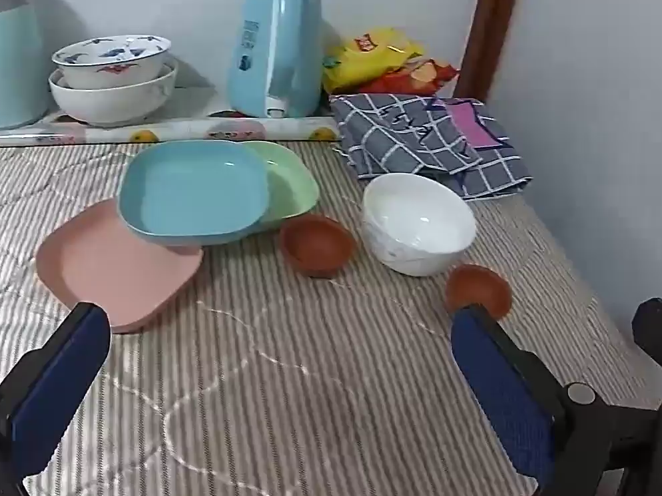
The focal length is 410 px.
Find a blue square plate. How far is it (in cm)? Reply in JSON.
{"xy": [186, 194], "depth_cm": 40.7}
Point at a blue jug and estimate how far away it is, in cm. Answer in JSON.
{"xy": [275, 70], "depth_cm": 50.2}
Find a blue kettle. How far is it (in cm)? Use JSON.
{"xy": [8, 58], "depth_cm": 47.3}
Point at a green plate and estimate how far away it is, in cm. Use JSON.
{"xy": [294, 188], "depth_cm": 48.3}
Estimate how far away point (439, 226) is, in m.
0.417
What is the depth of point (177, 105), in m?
0.628
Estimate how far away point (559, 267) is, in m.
0.430
